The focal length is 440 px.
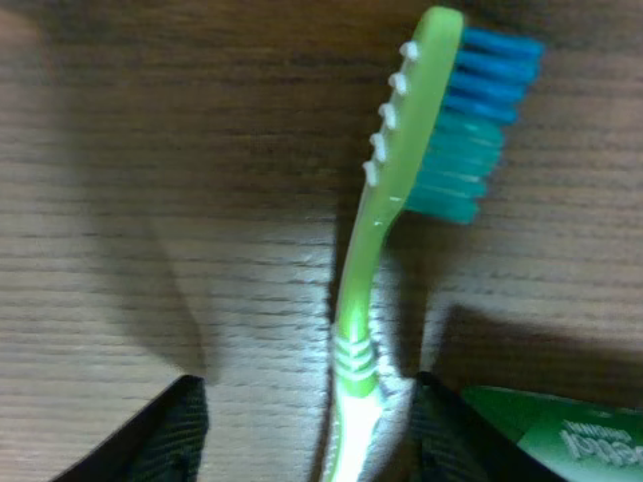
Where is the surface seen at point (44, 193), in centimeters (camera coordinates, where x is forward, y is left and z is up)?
(7.6, 5.1, 0.9)

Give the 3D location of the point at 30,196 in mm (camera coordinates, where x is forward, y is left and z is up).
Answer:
(76, 53, 8)

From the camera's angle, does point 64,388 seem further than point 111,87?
Yes

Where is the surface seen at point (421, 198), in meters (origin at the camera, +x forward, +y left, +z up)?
(0.070, -0.016, 0.007)

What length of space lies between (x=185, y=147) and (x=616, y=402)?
0.115 m

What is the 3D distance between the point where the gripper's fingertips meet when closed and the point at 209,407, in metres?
0.024

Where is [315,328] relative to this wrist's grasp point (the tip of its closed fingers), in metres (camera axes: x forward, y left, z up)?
(-0.001, -0.005, 0.015)

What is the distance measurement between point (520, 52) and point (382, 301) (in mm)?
51

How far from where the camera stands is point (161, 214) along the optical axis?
3.13 inches

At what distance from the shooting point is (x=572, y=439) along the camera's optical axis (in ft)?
0.295

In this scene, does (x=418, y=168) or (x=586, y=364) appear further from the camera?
(x=586, y=364)

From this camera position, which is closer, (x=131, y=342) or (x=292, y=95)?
(x=292, y=95)

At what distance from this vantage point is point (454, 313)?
93 millimetres

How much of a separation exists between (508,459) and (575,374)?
0.055m

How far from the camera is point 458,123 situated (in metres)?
0.065

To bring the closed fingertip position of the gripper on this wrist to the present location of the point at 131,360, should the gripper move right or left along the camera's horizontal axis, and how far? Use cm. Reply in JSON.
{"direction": "left", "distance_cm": 3.7}

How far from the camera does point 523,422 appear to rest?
93 mm

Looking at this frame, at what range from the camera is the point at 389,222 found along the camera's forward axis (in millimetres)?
73

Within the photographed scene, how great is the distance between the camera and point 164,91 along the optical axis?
0.069 metres

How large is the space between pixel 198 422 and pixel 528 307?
7.3cm

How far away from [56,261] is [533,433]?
0.333 ft

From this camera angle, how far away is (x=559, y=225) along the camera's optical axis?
84 mm

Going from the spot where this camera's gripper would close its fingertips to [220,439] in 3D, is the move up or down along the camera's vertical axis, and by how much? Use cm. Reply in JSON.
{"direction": "down", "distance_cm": 1.7}

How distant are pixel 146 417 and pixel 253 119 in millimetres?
52

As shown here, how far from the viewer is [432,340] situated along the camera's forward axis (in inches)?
3.81
